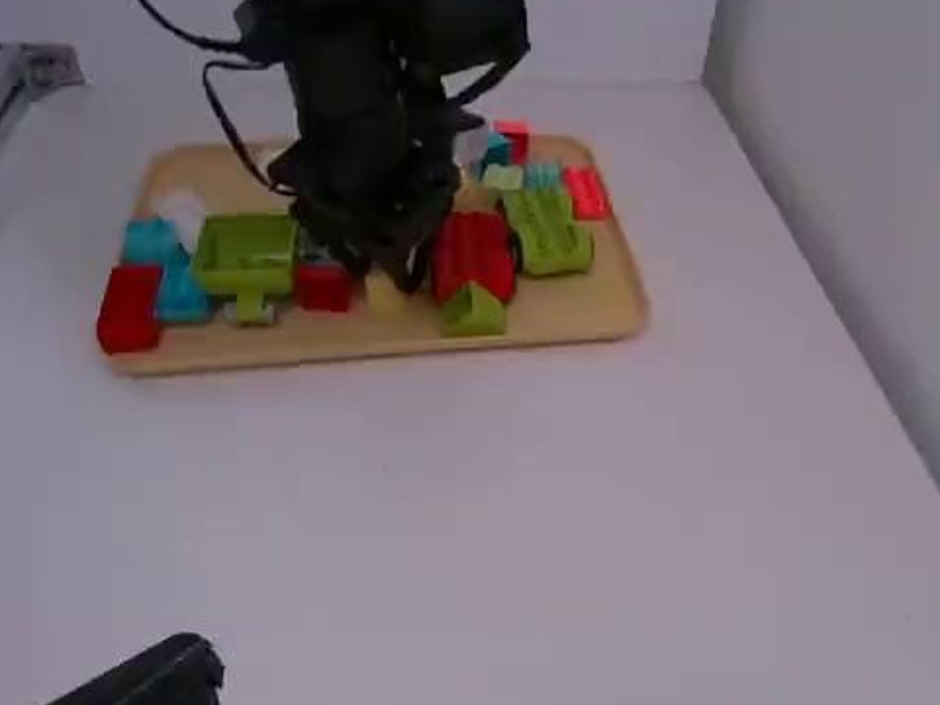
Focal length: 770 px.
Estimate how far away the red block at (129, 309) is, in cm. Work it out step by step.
Actual size ≈ 3.3 cm
Edges: (101, 308), (154, 310)
Size in the image = √((154 - 101)² + (310 - 308)²) = 53 px
Distance from the camera = focal length × actual size / size in the image = 770 × 3.3 / 53 = 47.9 cm
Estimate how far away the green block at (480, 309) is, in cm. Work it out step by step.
Actual size ≈ 4.3 cm
Edges: (443, 309), (504, 309)
Size in the image = 504 - 443 = 61 px
Distance from the camera = focal length × actual size / size in the image = 770 × 4.3 / 61 = 54.3 cm
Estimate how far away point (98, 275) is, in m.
0.558
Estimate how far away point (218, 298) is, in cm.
53.5
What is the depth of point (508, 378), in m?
0.528
